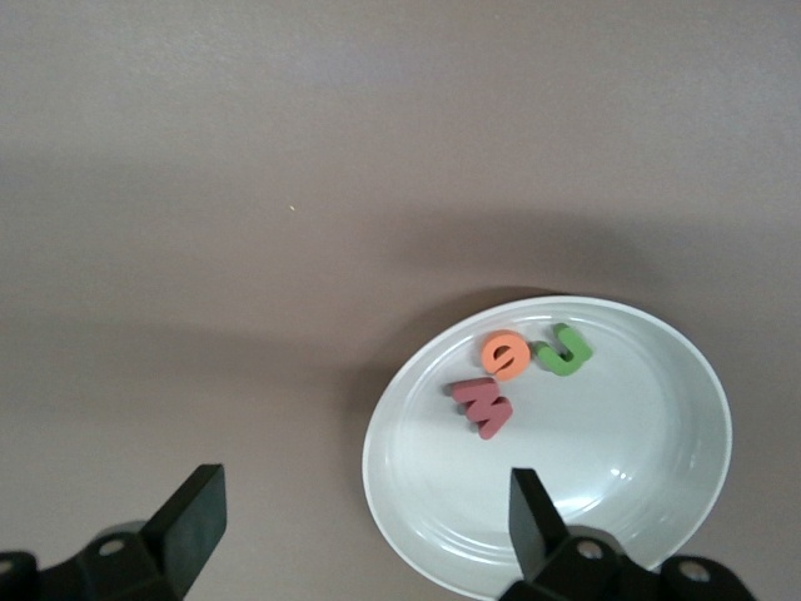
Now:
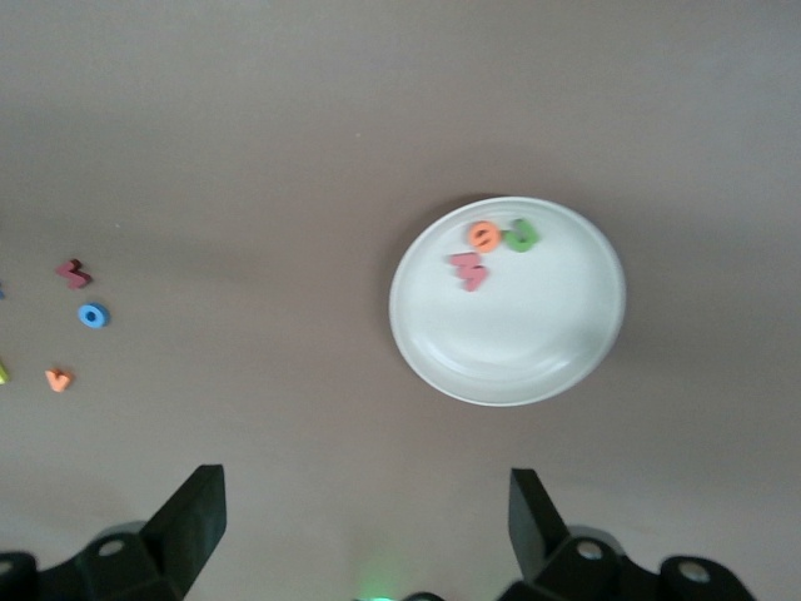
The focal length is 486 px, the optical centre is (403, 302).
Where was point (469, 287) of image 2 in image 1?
[485, 433]
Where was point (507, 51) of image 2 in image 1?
[532, 66]
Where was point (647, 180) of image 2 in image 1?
[756, 258]
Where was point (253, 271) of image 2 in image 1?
[145, 417]
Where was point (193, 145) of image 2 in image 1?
[31, 231]
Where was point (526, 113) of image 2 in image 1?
[565, 162]
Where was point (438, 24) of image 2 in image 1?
[418, 26]
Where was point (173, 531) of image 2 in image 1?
on the gripper
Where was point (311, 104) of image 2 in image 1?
[217, 160]
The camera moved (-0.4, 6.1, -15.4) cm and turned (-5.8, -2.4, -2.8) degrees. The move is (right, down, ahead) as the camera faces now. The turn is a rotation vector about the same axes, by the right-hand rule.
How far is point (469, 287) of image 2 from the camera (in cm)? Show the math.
In image 1: (485, 433)
Lens distortion: small
With the camera's turn undone = (485, 433) rotated by (5.8, 2.4, 2.8) degrees = (499, 387)
Disparity in y = 387 - 287 = 100 px
Pixels from centre = 387 - 302 = 85 px
Depth = (focal length * move down - pixels from centre * move ahead) / disparity = (486 * 6.1 - 85 * (-15.4)) / 100 = (2964.6 - (-1309)) / 100 = 4273.6 / 100 = 42.7 cm
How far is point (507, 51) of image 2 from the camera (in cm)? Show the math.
In image 1: (532, 66)
Lens distortion: small
With the camera's turn undone = (532, 66) rotated by (5.8, 2.4, 2.8) degrees = (576, 6)
Disparity in x = 576 - 507 = 69 px
Pixels from centre = 576 - 403 = 173 px
Depth = (focal length * move right - pixels from centre * move ahead) / disparity = (486 * (-0.4) - 173 * (-15.4)) / 69 = (-194.4 - (-2664.2)) / 69 = 2469.8 / 69 = 35.8 cm
